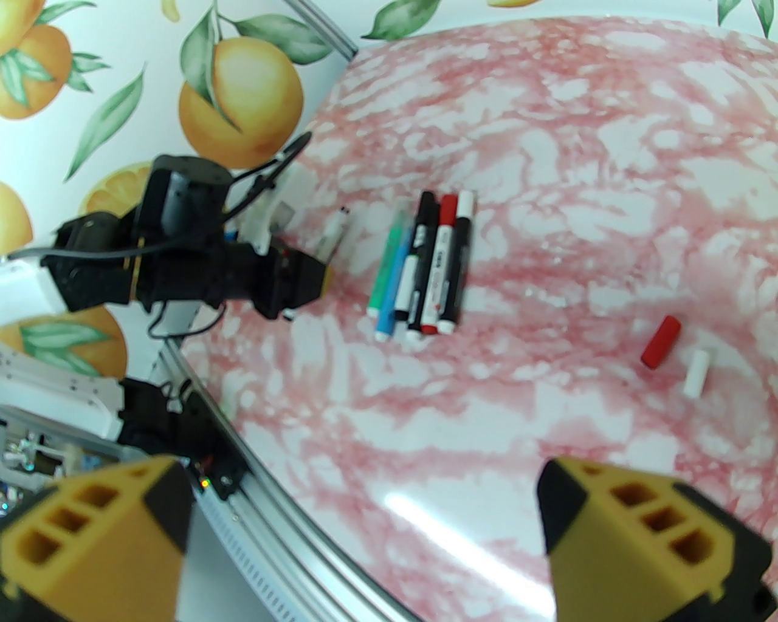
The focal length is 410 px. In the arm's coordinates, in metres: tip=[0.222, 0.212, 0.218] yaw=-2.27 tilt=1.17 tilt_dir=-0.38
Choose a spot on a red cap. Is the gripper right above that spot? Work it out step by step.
Red cap: at (660, 342)
Where the gripper would land: (555, 497)
Gap right in the picture ≈ 0.099 m
Gap up in the picture ≈ 0.083 m
Picture right, in the arm's axes = (cos(yaw), sin(yaw)) = (cos(-2.27), sin(-2.27)) = (-0.644, -0.765)
Picture up, in the arm's axes = (-sin(yaw), cos(yaw)) = (0.765, -0.644)
Move = gap right × picture right + gap up × picture up = 0.099 × (-0.644, -0.765) + 0.083 × (0.765, -0.644) = (0.000, -0.129) m
New position = tip + move = (0.222, 0.212) + (0.000, -0.129) = (0.222, 0.083) m
Length of the move = √(0.000² + (-0.129)²) = 0.129 m
Lined up (within 0.02 m)? 0.129 ≥ 0.02, so no
